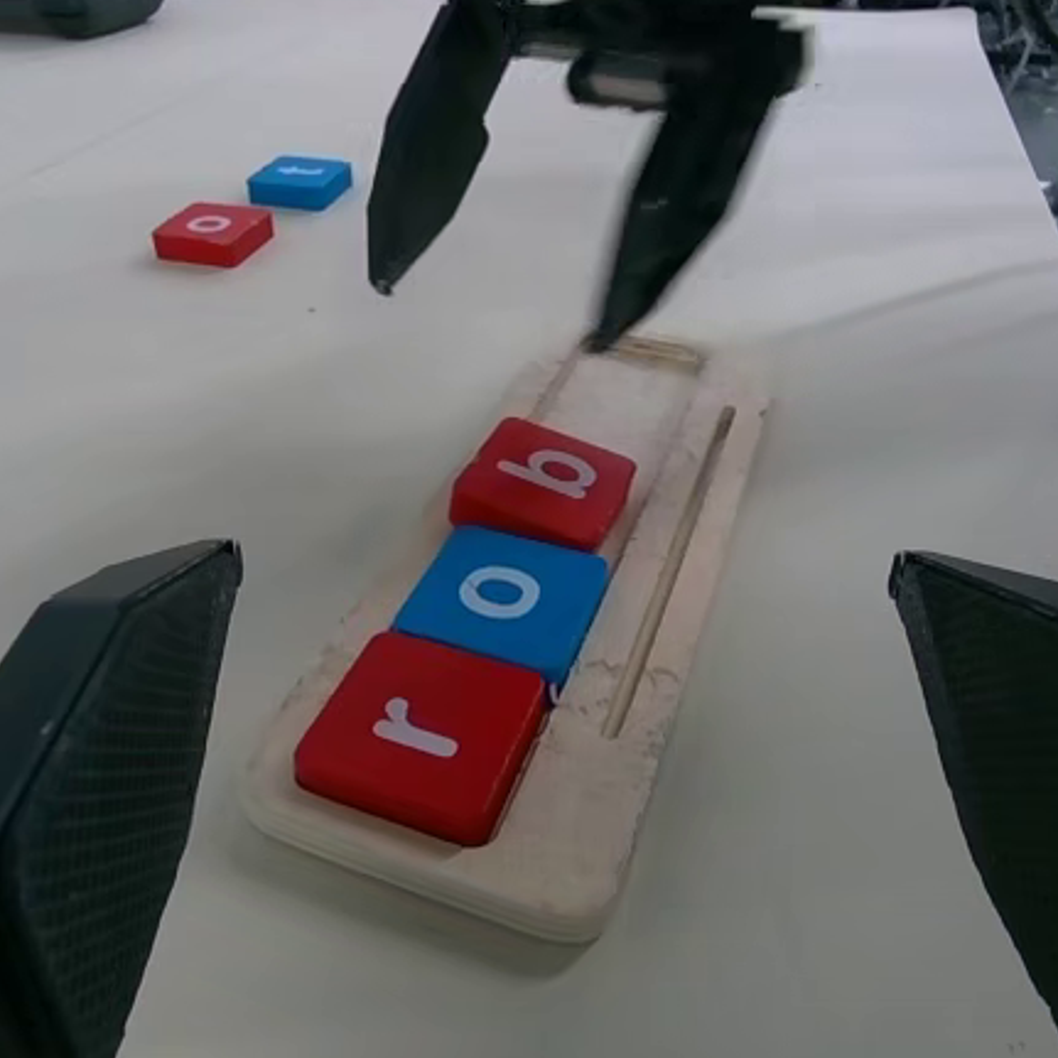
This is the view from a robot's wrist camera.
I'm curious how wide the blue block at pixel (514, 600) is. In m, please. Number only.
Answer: 0.035
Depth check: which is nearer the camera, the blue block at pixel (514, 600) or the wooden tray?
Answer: blue block
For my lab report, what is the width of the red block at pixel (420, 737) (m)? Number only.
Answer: 0.035
